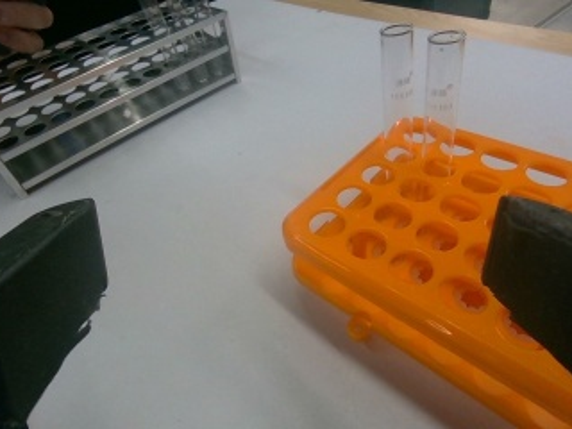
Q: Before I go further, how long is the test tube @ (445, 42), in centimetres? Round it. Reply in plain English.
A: Along its longest axis, the test tube @ (445, 42) measures 7 cm.
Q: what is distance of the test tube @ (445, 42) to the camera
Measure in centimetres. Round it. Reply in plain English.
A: From the lens, the test tube @ (445, 42) is about 17 cm away.
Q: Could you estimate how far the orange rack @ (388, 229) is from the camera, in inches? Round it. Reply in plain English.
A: From the lens, the orange rack @ (388, 229) is about 7 in away.
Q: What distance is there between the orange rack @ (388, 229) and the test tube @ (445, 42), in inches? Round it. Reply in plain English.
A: The orange rack @ (388, 229) and the test tube @ (445, 42) are 3 in apart.
